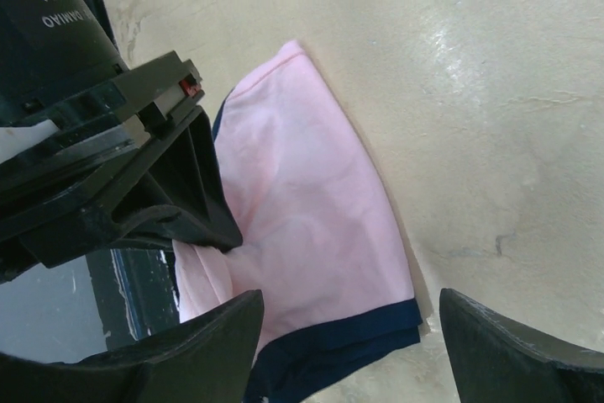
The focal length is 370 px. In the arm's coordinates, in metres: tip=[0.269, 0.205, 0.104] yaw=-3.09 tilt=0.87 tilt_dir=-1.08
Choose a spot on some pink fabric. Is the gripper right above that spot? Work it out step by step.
Pink fabric: pixel (321, 255)
Where the gripper would land: (414, 265)
Error right in the image ≈ -0.062 m
Error up in the image ≈ 0.006 m
Image right, in the arm's axes = (cos(yaw), sin(yaw)) = (cos(-3.09), sin(-3.09)) = (-0.999, -0.052)
Image up, in the arm's axes = (-sin(yaw), cos(yaw)) = (0.052, -0.999)
Move = error right · image right + error up · image up = -0.062 · (-0.999, -0.052) + 0.006 · (0.052, -0.999) = (0.062, -0.003) m
New position = tip + move = (0.269, 0.205) + (0.062, -0.003) = (0.331, 0.202) m
Distance to move = √(0.062² + (-0.003)²) = 0.062 m
Lined up (within 0.02 m)? 0.062 ≥ 0.02, so no
